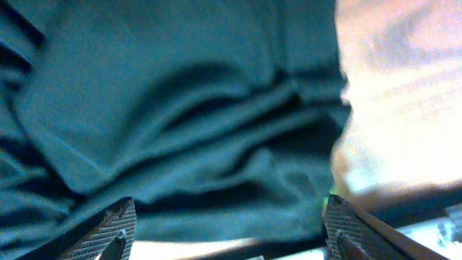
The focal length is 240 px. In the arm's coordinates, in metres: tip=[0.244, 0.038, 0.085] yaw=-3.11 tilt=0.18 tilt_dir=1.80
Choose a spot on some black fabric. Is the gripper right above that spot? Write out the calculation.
Black fabric: pixel (174, 109)
Where the gripper would land: (225, 117)
Gap right in the image ≈ -0.033 m
Gap up in the image ≈ 0.006 m
Image right, in the arm's axes = (cos(yaw), sin(yaw)) = (cos(-3.11), sin(-3.11)) = (-1.000, -0.032)
Image up, in the arm's axes = (-sin(yaw), cos(yaw)) = (0.032, -1.000)
Move = gap right × image right + gap up × image up = -0.033 × (-1.000, -0.032) + 0.006 × (0.032, -1.000) = (0.033, -0.005) m
Goal = tip + move = (0.244, 0.038) + (0.033, -0.005) = (0.277, 0.033) m
Distance to move = √(0.033² + (-0.005)²) = 0.033 m
Lined up (within 0.02 m)? 0.033 ≥ 0.02, so no
